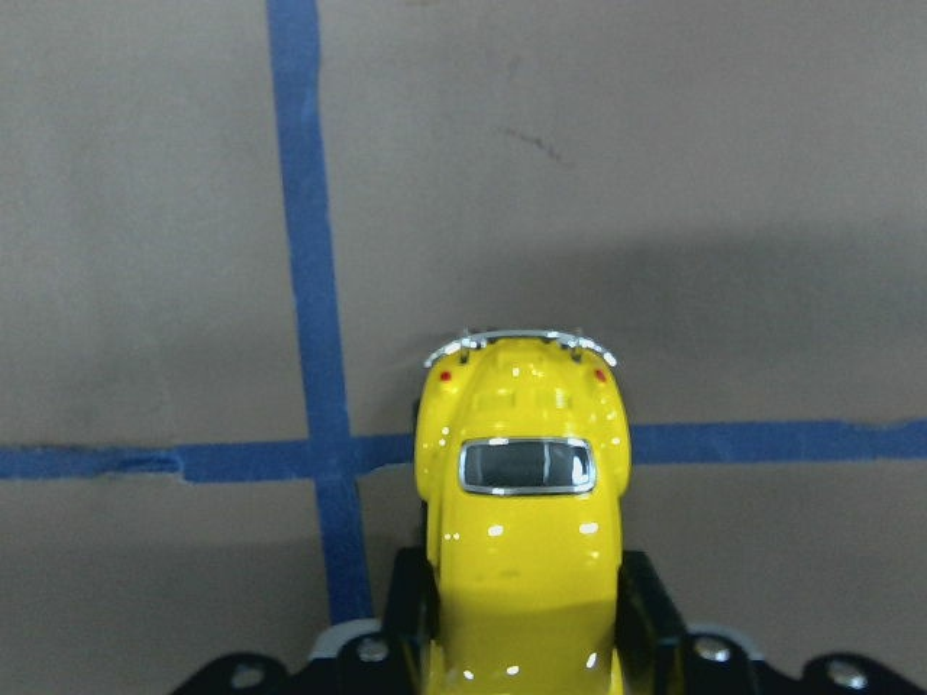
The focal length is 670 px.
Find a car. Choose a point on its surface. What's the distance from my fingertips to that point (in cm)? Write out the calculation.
Where the fingertips would meet: pixel (519, 591), depth ≈ 16.0 cm
Car: pixel (523, 445), depth ≈ 12.9 cm
Forward = object depth − fingertip depth = 12.9 − 16.0 = -3.1 cm
Right of the fingertips ≈ -0.2 cm
Down from the fingertips ≈ -3.9 cm
Distance = √(forward² + right² + down²) = √((-3.1)² + (-0.2)² + (-3.9)²) = 5.0 cm
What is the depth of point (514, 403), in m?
0.132
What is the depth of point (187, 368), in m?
0.162
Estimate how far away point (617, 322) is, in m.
0.157
